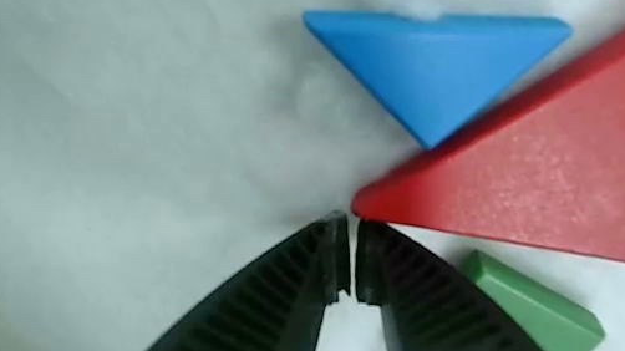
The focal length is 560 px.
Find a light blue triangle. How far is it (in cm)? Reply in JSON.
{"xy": [438, 65], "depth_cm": 10.1}
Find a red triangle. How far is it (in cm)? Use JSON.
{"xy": [593, 163], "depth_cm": 11.1}
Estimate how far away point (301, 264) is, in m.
0.110
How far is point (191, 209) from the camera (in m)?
0.122
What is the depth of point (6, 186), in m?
0.118
